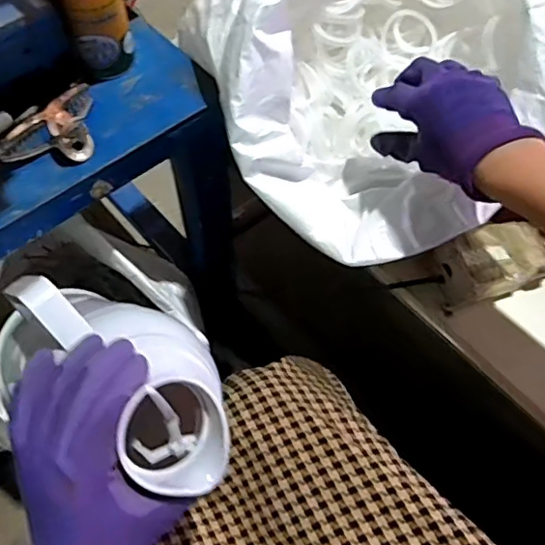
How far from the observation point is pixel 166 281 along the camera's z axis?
84.5cm

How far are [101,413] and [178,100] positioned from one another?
393 mm

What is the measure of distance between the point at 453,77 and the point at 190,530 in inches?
17.80

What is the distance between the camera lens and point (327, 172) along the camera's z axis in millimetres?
604

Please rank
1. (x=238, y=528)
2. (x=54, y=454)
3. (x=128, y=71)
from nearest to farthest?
(x=54, y=454) < (x=238, y=528) < (x=128, y=71)

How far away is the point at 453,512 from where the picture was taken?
0.50 metres

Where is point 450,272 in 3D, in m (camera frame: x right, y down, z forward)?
(0.167, -0.001, 0.558)

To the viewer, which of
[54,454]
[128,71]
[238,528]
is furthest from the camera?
[128,71]

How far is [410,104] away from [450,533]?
1.159 ft

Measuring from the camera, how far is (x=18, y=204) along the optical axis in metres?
0.54

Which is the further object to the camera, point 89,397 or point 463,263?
point 463,263

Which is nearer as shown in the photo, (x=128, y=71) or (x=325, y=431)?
(x=325, y=431)

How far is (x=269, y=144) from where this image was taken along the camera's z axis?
1.772ft

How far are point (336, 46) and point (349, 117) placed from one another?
0.253 feet

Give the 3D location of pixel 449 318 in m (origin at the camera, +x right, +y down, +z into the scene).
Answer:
(0.168, 0.043, 0.566)

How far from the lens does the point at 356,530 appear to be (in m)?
0.48

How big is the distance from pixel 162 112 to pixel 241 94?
0.13 meters

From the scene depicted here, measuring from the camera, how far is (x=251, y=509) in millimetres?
523

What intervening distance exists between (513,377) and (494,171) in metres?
0.20

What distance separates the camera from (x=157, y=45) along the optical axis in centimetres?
65.5

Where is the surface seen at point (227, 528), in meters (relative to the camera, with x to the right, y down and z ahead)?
(-0.043, 0.233, 0.526)

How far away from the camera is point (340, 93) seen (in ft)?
2.05
